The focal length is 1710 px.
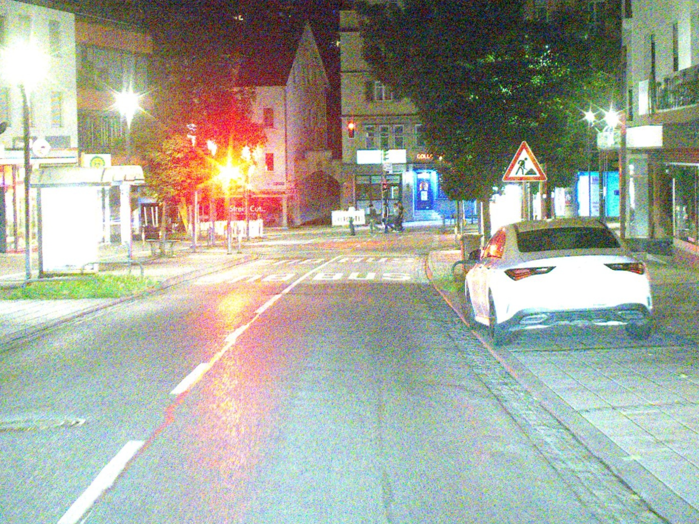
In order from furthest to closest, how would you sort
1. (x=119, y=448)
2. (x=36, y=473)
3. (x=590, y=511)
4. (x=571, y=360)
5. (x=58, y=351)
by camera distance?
(x=58, y=351) > (x=571, y=360) > (x=119, y=448) > (x=36, y=473) > (x=590, y=511)

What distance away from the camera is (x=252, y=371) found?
17391mm

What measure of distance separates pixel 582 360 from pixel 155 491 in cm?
956

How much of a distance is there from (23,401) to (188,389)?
1.48 m

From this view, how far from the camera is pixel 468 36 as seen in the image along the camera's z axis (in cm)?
3373

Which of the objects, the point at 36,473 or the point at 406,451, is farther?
the point at 406,451

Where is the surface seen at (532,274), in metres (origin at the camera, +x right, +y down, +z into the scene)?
(2.03, 0.14, 19.08)

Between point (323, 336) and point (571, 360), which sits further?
point (323, 336)

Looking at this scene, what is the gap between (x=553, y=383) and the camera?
1632 centimetres

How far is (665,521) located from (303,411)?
5055 millimetres

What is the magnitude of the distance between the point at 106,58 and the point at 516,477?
70038 millimetres

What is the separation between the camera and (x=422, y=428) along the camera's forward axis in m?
13.0

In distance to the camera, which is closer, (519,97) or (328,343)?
(328,343)

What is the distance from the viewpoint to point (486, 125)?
110ft

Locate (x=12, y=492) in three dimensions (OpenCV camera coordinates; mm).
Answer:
(-1894, 1285, 9584)

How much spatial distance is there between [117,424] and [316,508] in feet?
13.0

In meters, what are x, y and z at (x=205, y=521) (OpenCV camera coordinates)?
(-0.74, 1.33, 8.80)

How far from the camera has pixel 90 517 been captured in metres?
8.96

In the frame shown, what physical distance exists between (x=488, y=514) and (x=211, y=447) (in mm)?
2882

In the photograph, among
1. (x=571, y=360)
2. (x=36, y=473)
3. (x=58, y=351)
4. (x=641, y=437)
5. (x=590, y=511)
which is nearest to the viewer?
(x=590, y=511)

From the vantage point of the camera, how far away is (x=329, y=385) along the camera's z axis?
1608 centimetres

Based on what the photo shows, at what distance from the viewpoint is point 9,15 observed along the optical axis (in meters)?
64.5

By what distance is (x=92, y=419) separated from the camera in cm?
1319
